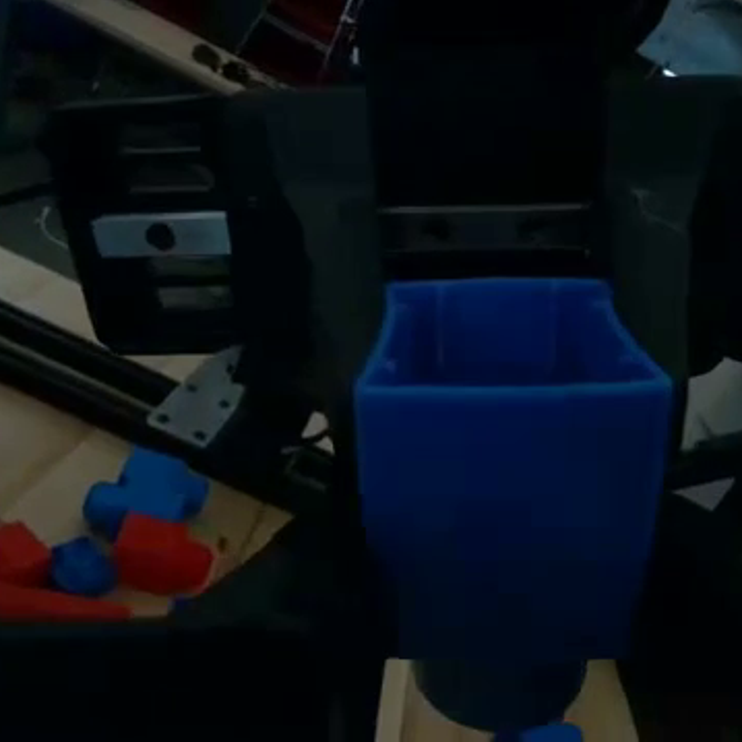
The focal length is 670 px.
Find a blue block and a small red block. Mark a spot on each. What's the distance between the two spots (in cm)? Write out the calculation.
Blue block: at (85, 575), depth ≈ 37.6 cm
Small red block: at (3, 600), depth ≈ 33.9 cm
Gap across the image ≈ 2.3 cm
Depth gap = 37.6 - 33.9 = 3.7 cm
Straight-line distance = sqrt(gap across the image^2 + depth gap^2) = sqrt(2.3^2 + 3.7^2) = 4.4 cm
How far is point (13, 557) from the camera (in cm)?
35.2
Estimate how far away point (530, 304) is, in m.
0.089
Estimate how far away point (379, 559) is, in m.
0.076
